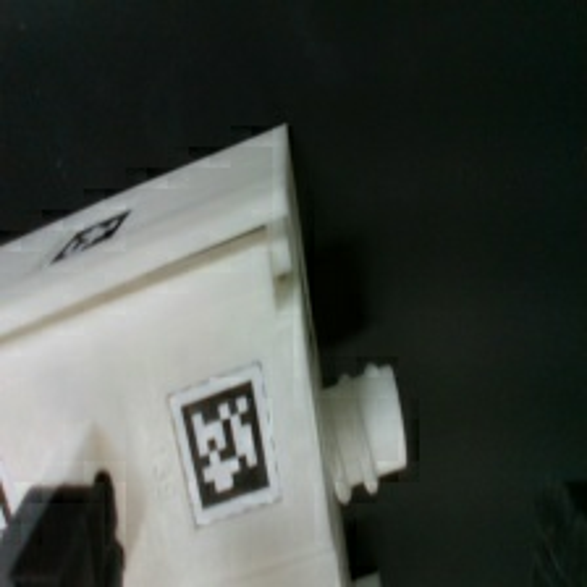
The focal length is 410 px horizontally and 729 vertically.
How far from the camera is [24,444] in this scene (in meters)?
0.11

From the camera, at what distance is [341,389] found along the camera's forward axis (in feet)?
0.47

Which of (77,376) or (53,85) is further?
(53,85)

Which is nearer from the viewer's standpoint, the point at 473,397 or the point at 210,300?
the point at 210,300

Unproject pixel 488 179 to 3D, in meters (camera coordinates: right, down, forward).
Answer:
(0.073, -0.023, 0.159)

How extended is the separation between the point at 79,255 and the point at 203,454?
0.157 ft

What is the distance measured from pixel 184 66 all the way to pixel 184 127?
0.01 m

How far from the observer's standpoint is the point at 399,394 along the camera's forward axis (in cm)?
17.6

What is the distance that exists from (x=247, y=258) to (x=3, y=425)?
7.2cm

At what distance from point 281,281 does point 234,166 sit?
0.130 feet

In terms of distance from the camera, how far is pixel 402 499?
0.612 ft

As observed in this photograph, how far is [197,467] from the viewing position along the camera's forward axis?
0.12m

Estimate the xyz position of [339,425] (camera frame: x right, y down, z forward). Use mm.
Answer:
(14, 26, 137)

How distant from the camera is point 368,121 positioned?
0.15 meters

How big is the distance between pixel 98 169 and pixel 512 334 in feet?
0.55

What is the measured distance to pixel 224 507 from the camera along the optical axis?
4.68 inches

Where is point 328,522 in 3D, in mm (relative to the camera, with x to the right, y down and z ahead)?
(9, 38, 121)

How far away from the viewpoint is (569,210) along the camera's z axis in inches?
6.36

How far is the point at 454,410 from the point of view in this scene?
17.8cm

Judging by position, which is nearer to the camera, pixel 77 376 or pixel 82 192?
pixel 77 376

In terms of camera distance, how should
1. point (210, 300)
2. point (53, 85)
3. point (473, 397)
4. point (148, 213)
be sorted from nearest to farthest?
point (210, 300) → point (148, 213) → point (53, 85) → point (473, 397)

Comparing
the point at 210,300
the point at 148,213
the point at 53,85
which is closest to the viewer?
the point at 210,300
